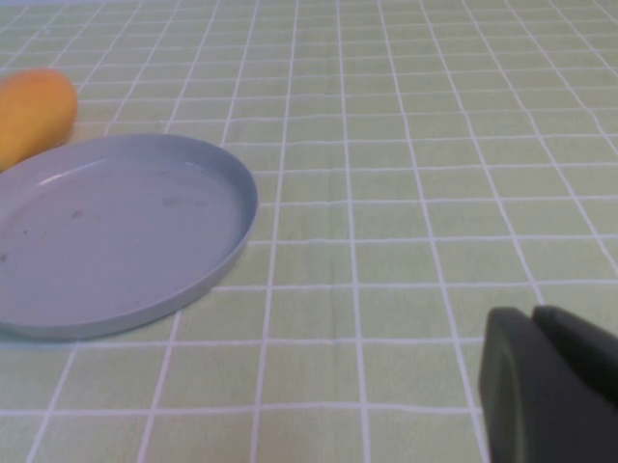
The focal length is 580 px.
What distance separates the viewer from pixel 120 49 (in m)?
0.61

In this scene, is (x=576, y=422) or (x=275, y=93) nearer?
(x=576, y=422)

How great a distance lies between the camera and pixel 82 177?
420 millimetres

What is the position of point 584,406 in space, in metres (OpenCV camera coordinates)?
(0.039, 0.023, 0.083)

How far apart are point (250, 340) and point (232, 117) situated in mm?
243

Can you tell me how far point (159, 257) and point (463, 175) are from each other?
21.4cm

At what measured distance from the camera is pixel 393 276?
33.8 cm

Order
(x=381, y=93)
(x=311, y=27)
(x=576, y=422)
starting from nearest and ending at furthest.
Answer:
1. (x=576, y=422)
2. (x=381, y=93)
3. (x=311, y=27)

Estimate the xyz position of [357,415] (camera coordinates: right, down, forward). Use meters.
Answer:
(0.023, 0.079, 0.272)

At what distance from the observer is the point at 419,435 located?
263 mm

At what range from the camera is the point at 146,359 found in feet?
0.99

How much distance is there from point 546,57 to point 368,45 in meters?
0.17

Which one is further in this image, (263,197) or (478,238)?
(263,197)

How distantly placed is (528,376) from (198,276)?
10.54 inches

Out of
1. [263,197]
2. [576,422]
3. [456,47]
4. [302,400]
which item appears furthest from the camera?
[456,47]

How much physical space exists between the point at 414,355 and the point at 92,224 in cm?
22.2

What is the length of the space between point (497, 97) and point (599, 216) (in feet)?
0.53

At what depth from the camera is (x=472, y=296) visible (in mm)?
324

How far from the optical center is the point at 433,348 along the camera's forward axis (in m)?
0.30

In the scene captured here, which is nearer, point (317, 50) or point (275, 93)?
point (275, 93)

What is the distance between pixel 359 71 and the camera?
544 millimetres

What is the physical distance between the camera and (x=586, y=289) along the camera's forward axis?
12.78 inches

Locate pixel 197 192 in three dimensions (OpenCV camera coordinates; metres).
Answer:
(-0.075, -0.036, 0.403)
